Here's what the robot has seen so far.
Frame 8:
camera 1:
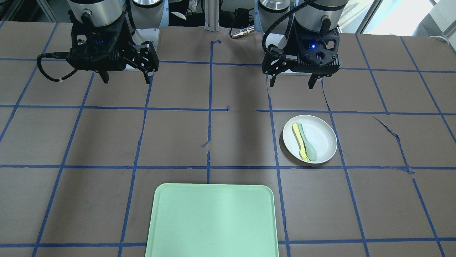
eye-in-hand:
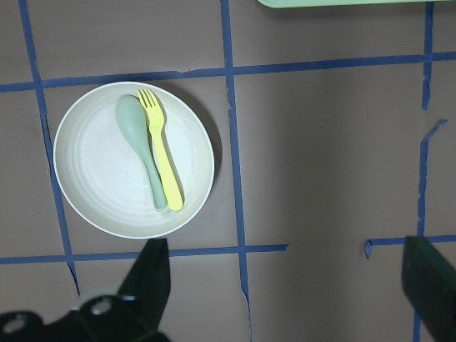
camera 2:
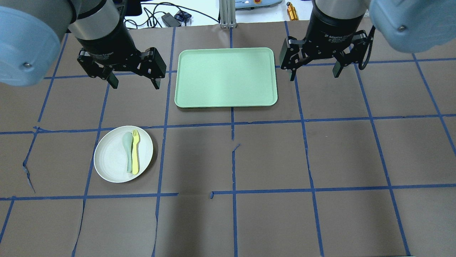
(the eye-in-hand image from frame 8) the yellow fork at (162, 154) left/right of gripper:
left
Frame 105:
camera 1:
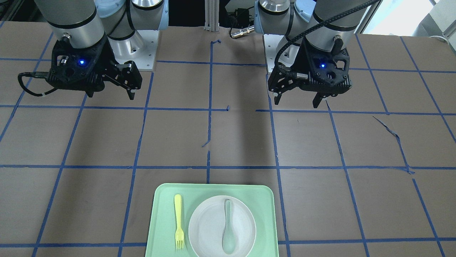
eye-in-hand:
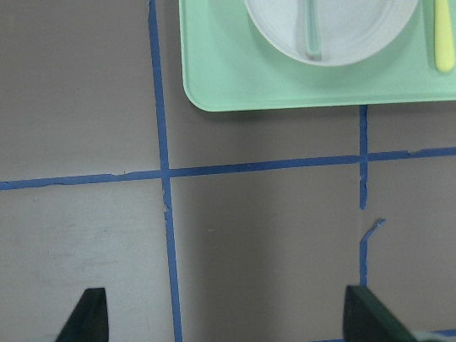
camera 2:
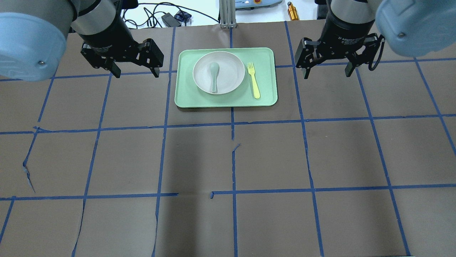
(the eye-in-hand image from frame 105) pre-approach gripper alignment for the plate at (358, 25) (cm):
right: 16.6, then up: 17.4
